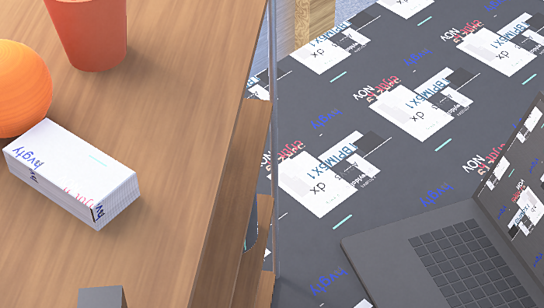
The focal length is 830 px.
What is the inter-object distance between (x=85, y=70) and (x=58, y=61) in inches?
1.28

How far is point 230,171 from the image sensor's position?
2.932 ft

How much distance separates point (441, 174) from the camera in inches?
53.37

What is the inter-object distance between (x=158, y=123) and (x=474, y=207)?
72.2 cm

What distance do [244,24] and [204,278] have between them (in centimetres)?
24.6

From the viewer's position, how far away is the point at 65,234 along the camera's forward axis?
0.62m

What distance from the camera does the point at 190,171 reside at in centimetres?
66.5

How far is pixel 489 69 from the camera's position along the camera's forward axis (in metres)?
1.54

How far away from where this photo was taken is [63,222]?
24.79 inches

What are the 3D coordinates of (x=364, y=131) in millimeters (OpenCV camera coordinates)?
(158, -39, 1429)

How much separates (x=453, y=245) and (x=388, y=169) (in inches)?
7.24

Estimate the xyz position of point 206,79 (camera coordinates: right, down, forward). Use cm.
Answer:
(-5.9, -6.6, 74.4)

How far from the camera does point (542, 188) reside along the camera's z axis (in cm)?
117.8

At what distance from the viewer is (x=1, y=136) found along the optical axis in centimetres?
67.1

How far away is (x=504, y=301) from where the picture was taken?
46.02 inches

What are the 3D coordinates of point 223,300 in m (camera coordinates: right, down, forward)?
(-0.045, 0.137, 0.778)
